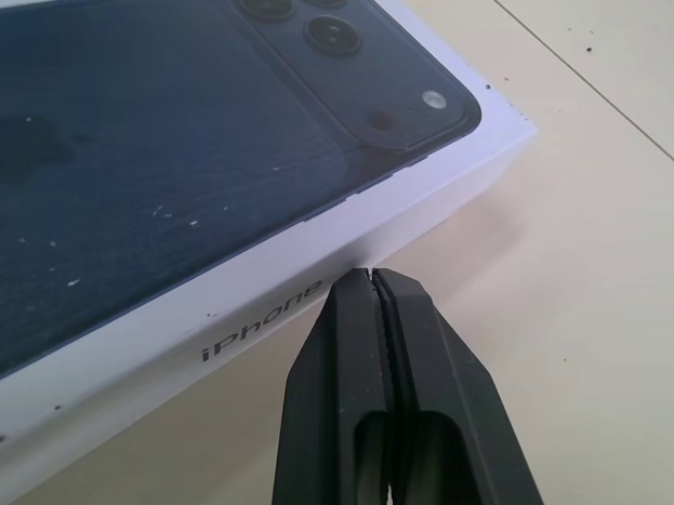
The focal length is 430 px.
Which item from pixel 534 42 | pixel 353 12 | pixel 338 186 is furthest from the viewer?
pixel 534 42

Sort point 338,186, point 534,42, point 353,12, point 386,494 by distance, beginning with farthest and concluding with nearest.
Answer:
point 534,42, point 353,12, point 338,186, point 386,494

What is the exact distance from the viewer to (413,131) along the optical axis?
0.336ft

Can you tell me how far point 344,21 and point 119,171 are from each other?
7.7 cm

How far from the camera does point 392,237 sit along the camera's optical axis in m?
0.102

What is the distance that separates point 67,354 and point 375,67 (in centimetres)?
9.5

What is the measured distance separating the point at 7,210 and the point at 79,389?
3.5cm

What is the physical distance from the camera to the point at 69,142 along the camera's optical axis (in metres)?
0.081

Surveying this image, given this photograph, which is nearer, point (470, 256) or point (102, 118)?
point (102, 118)

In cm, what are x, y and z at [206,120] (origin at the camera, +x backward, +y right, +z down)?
(-9.0, -2.8, -2.8)

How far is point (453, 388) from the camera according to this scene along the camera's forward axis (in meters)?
0.061

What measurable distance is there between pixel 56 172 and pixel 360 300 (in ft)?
0.201

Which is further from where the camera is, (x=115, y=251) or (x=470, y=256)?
(x=470, y=256)

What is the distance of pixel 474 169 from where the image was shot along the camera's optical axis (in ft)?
0.336

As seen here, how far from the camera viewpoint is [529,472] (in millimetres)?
55

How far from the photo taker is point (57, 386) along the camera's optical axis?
0.062 m

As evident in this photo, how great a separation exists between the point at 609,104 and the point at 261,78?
0.609 feet

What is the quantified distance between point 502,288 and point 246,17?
111 millimetres

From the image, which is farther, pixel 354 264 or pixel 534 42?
pixel 534 42

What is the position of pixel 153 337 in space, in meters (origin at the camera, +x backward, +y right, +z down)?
(-0.068, -0.030, 0.014)

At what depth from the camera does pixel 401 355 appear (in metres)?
0.066

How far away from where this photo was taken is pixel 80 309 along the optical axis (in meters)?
0.067

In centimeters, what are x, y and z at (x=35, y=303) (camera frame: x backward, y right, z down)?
(-6.6, -4.7, 0.8)
